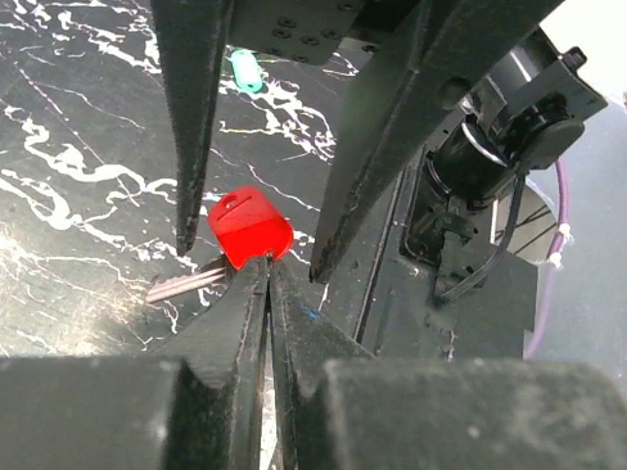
What's the z-distance of the spot at pixel x=369, y=116 from the camera?
[A] 149 millimetres
[B] 220 millimetres
A
Tell me whether the spot at pixel x=102, y=335 is closer to the camera than the spot at pixel x=282, y=123.
[A] Yes
[B] No
A
how far the spot at pixel x=9, y=182 from the spot at pixel x=282, y=123
[A] 120 millimetres
[B] 212 millimetres
[C] 67 millimetres
[D] 38 millimetres
B
By what amount is the spot at pixel x=535, y=206 deeper than the spot at pixel x=9, y=182?
[A] 163 millimetres
[B] 310 millimetres
A
Given the spot at pixel x=270, y=140 and the spot at pixel x=4, y=303, return the one farther from the camera.
[A] the spot at pixel x=270, y=140
[B] the spot at pixel x=4, y=303
A
Q: distance between the spot at pixel x=102, y=335 and the spot at pixel x=270, y=140?
[A] 88 millimetres
[B] 58 millimetres
[C] 202 millimetres
[D] 133 millimetres
C
Give me the direct distance from the spot at pixel x=4, y=303 to the spot at pixel x=535, y=206.
[A] 277 millimetres
[B] 178 millimetres
[C] 434 millimetres
C
